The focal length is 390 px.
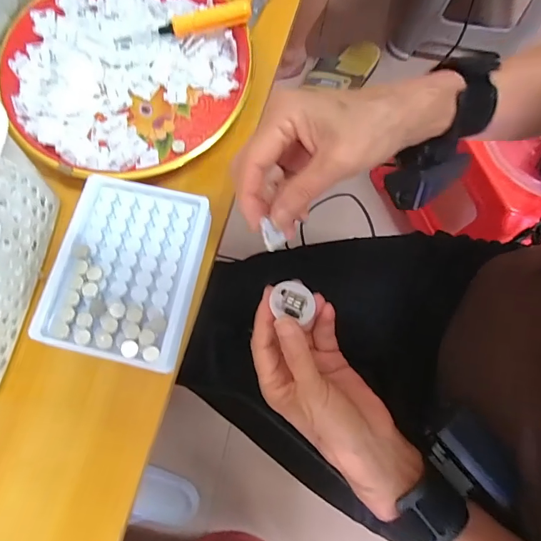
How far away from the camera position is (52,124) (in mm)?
324

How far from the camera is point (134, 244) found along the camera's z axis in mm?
286

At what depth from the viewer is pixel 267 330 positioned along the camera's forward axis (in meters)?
0.28

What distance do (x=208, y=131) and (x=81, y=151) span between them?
11.0 cm

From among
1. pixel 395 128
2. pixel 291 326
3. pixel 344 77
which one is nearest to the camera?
pixel 395 128

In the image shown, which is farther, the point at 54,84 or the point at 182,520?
the point at 182,520

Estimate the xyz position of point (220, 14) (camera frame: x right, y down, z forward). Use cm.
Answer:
(-4.5, -22.4, 33.7)

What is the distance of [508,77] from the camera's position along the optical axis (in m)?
0.28

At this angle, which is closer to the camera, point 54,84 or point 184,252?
point 184,252

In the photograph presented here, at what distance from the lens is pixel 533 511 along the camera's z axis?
28.8cm

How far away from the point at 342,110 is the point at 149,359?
0.656ft

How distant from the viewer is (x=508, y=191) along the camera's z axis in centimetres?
61.7

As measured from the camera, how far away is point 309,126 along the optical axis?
22.9cm

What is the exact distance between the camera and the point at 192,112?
0.35 metres

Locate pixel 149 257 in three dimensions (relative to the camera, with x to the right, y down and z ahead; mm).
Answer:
(-90, -9, 284)

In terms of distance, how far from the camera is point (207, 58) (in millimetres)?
357

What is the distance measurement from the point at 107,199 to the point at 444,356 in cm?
29.5

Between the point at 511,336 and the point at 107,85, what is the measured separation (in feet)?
1.31

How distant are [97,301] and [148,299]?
0.117 ft

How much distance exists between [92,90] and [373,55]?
806 millimetres

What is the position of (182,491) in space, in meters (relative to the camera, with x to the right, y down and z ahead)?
(-0.163, 0.405, 0.706)

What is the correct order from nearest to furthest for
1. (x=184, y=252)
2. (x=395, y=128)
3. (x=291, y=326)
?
(x=395, y=128) → (x=291, y=326) → (x=184, y=252)
